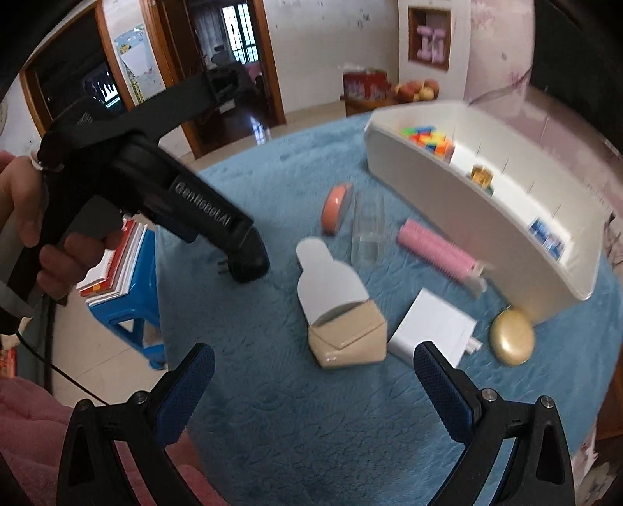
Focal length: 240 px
what depth is the white divided organizer at (467, 202) at
(Unit: centimetres) Answer in JSON.

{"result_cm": 18.4}

The charger at (432, 331) — depth (centimetres)? Answer in JSON.

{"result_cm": 16.3}

How far does the charger at (432, 331) sit from the colourful cube at (428, 140) (centimetres)? Answer in JSON.

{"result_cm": 25.4}

